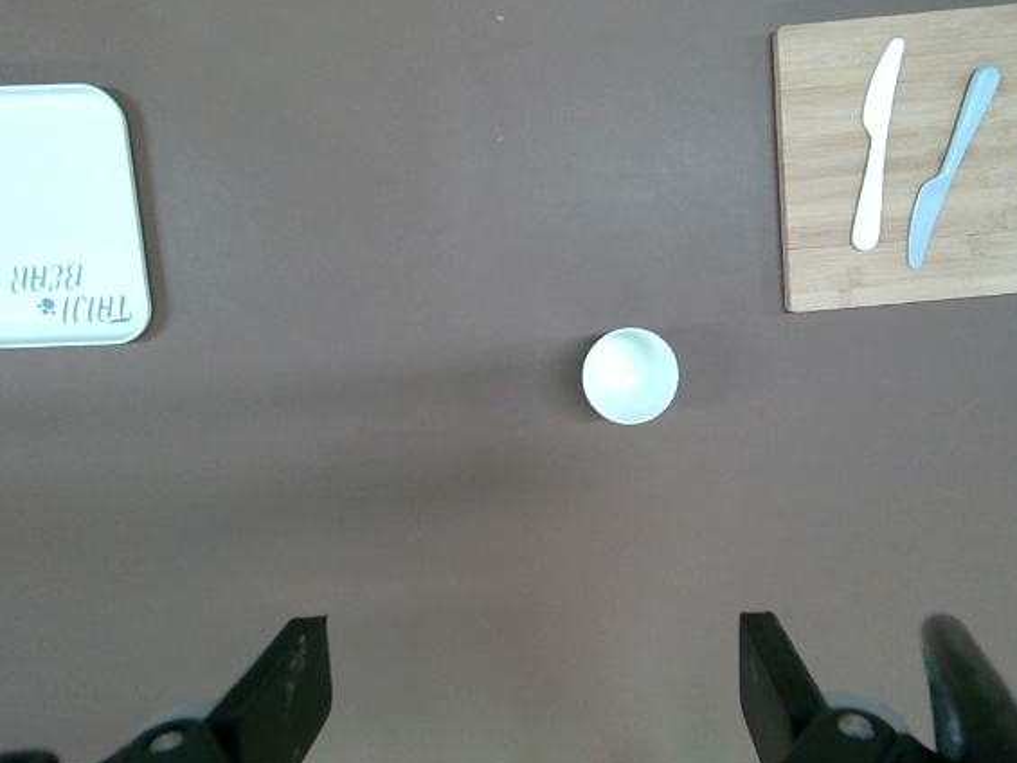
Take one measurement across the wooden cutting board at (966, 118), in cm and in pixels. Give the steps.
Physical span ≈ 23.7 cm
Edge pixels: (957, 12), (981, 293)
Span in the image = sqrt((981 - 957)^2 + (293 - 12)^2) = 282 px
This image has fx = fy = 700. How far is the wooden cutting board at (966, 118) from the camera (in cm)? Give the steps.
Distance = focal length * physical span / span in the image = 700 * 23.7 / 282 = 58.8 cm
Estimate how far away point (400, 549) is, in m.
0.656
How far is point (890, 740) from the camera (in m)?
0.100
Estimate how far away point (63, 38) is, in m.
0.580
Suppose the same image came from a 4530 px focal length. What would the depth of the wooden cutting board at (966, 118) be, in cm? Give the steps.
Distance = focal length * physical span / span in the image = 4530 * 23.7 / 282 = 380.7 cm
